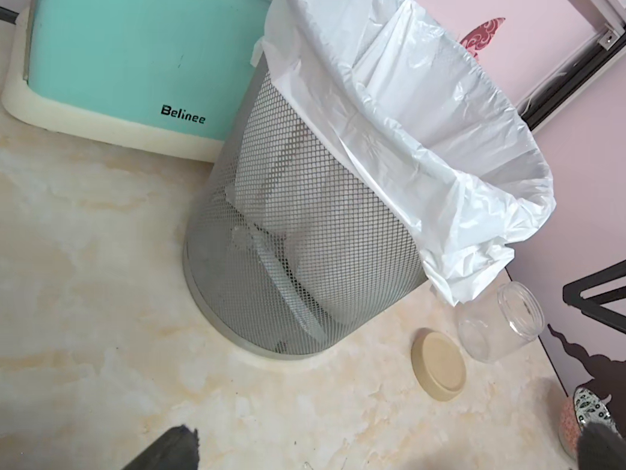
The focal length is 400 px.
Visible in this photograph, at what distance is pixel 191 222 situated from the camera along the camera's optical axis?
45.3cm

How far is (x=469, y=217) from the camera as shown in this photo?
0.219m

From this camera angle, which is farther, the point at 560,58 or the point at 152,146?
the point at 560,58

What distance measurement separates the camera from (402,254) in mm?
303

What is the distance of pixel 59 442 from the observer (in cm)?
32.1

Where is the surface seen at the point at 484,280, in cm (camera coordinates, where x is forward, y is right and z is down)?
(27.4, 12.5, 3.1)

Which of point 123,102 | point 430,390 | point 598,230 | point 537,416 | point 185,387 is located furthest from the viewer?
point 598,230

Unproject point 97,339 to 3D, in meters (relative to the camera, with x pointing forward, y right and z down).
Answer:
(0.366, -0.171, 0.079)

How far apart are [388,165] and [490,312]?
1.389ft

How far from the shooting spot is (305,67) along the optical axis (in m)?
0.236

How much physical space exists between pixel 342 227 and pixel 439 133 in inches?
7.04

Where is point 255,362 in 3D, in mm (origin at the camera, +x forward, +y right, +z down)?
(419, -52, 118)

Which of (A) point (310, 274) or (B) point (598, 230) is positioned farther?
(B) point (598, 230)

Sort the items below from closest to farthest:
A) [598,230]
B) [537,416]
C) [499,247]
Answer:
1. [499,247]
2. [537,416]
3. [598,230]

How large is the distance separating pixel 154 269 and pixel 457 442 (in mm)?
399

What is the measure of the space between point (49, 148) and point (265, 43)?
27.2 cm

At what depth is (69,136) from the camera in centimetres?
45.0

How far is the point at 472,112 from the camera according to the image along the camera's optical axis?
0.397m

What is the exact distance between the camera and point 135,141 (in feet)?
1.469

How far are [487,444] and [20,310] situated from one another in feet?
1.717

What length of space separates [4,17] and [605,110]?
0.942 metres

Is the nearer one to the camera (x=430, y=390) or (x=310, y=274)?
(x=310, y=274)

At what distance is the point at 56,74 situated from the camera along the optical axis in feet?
1.289
